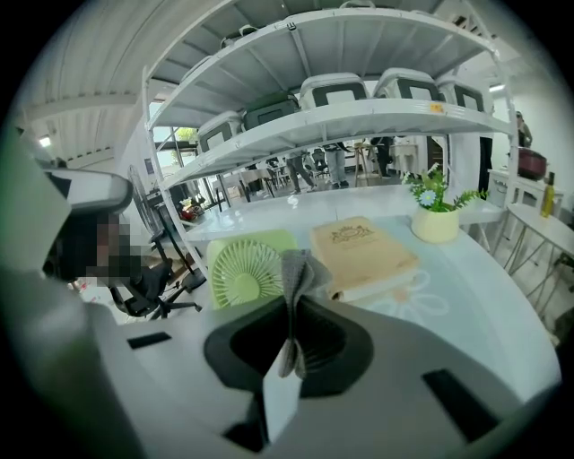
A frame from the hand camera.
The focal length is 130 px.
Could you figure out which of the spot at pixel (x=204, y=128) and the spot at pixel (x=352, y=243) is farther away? The spot at pixel (x=204, y=128).
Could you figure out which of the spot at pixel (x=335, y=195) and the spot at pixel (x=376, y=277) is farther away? The spot at pixel (x=335, y=195).
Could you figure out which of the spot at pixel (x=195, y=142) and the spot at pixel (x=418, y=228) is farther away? The spot at pixel (x=195, y=142).
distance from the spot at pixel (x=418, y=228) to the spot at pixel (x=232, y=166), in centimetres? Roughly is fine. 129 cm.
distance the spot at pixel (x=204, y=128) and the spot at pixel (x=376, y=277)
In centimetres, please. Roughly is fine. 99 cm.
